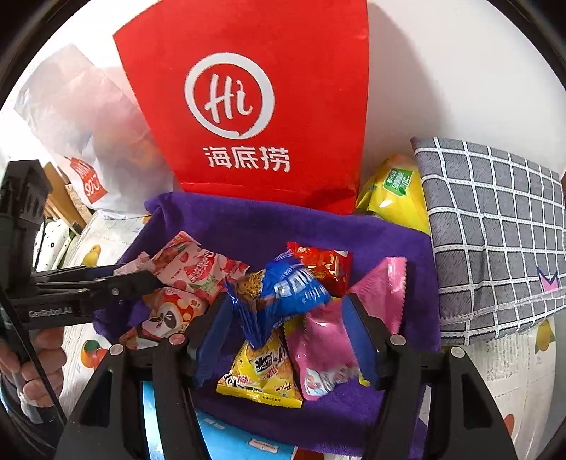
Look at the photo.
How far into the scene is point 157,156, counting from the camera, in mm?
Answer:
The depth is 247 mm.
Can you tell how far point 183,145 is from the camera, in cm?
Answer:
It's about 20.2 cm away.
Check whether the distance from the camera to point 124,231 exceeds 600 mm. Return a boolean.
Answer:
false
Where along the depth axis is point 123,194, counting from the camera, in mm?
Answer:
I'd say 240 mm.
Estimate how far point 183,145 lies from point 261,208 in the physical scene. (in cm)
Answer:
About 11.4 cm apart.
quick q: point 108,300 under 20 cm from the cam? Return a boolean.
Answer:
true
